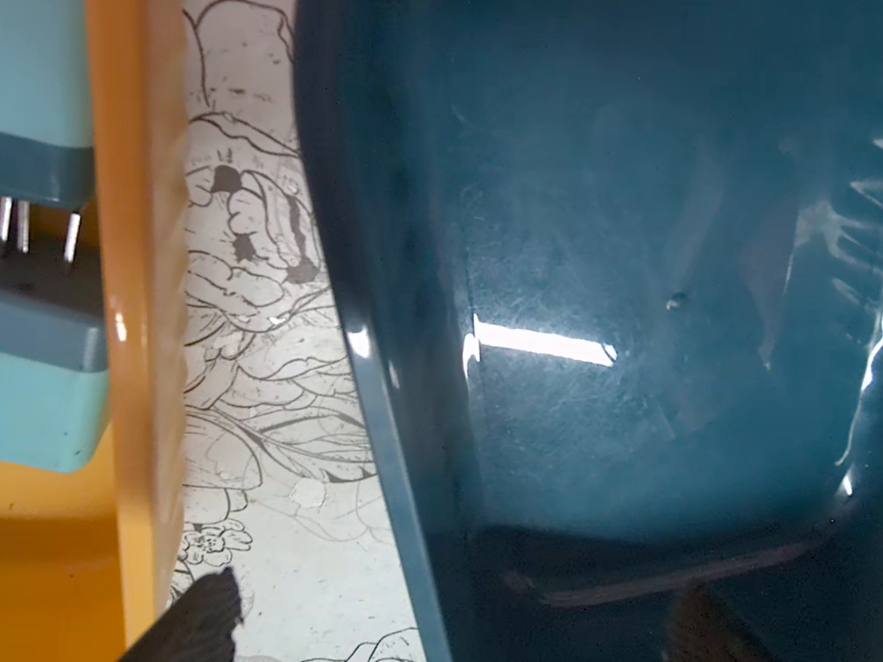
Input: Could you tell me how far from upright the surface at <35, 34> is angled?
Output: 85 degrees
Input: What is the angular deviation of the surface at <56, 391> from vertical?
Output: 85 degrees
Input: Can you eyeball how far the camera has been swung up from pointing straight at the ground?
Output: 33 degrees
